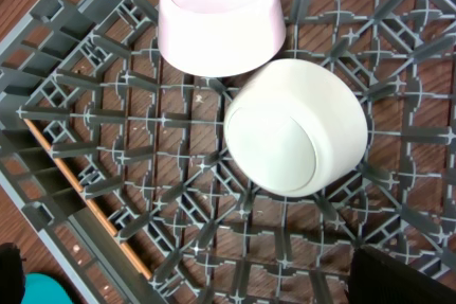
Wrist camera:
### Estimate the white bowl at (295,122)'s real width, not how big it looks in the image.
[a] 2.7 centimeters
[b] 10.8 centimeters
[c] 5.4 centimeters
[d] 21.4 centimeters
b

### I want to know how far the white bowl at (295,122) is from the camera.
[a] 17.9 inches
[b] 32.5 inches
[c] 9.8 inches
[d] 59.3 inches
c

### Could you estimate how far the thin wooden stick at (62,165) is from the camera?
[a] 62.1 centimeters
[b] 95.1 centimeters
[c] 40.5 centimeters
c

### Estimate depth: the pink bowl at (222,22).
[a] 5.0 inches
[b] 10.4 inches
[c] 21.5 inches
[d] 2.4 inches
b

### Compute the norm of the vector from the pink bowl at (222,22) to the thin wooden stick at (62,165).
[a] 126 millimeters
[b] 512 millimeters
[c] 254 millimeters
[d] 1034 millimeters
c

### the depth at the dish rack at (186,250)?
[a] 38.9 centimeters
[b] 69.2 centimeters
a

